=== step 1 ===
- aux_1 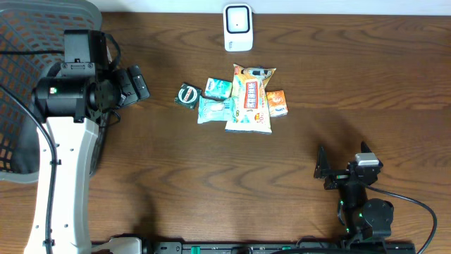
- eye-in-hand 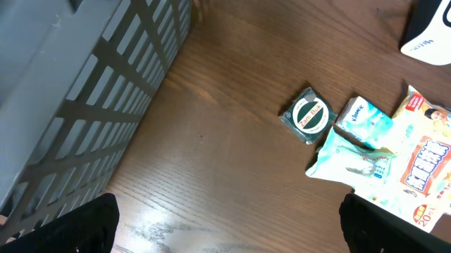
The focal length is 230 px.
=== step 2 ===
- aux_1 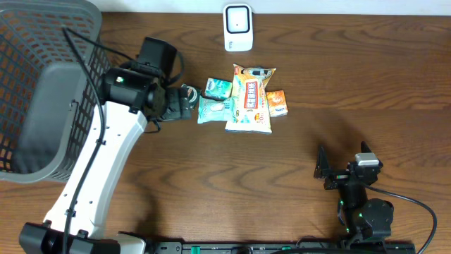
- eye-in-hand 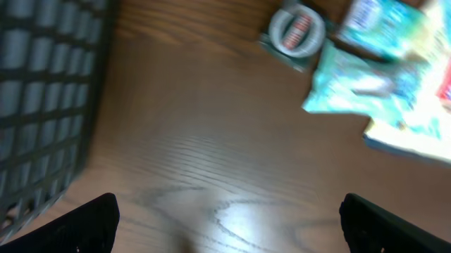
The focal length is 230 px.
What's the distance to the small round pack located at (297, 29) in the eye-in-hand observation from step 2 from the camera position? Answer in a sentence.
Relative to the camera, the small round pack located at (297, 29) in the eye-in-hand observation from step 2 sits at a depth of 25.7 centimetres.
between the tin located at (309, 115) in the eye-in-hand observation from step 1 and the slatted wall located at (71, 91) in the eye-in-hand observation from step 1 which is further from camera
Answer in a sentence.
Out of the tin located at (309, 115) in the eye-in-hand observation from step 1 and the slatted wall located at (71, 91) in the eye-in-hand observation from step 1, the one further from the camera is the tin.
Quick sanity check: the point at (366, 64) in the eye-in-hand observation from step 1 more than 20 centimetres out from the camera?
yes
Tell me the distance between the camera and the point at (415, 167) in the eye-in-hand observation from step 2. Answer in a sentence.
The point at (415, 167) in the eye-in-hand observation from step 2 sits 29.1 centimetres from the camera.
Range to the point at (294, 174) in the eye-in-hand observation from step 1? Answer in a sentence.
From the lens, the point at (294, 174) in the eye-in-hand observation from step 1 is about 36.0 centimetres away.
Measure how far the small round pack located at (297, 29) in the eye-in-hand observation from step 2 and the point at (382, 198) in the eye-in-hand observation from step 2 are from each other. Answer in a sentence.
The actual distance between the small round pack located at (297, 29) in the eye-in-hand observation from step 2 and the point at (382, 198) in the eye-in-hand observation from step 2 is close to 24.3 centimetres.
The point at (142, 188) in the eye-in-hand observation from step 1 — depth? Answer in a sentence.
As far as I can tell, the point at (142, 188) in the eye-in-hand observation from step 1 is 33.8 centimetres from the camera.
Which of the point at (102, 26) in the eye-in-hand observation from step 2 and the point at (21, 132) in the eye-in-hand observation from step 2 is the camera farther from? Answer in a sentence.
Of the two, the point at (102, 26) in the eye-in-hand observation from step 2 and the point at (21, 132) in the eye-in-hand observation from step 2, the farther is the point at (102, 26) in the eye-in-hand observation from step 2.
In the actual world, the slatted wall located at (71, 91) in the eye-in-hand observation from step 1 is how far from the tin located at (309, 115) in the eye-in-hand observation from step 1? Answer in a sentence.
From the slatted wall located at (71, 91) in the eye-in-hand observation from step 1 to the tin located at (309, 115) in the eye-in-hand observation from step 1 it is 30.6 centimetres.
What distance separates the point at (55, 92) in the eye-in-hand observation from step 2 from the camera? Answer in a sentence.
Looking through the camera, the point at (55, 92) in the eye-in-hand observation from step 2 is about 20.9 centimetres away.
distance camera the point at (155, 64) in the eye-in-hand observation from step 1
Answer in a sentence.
The distance between the lens and the point at (155, 64) in the eye-in-hand observation from step 1 is 22.1 centimetres.
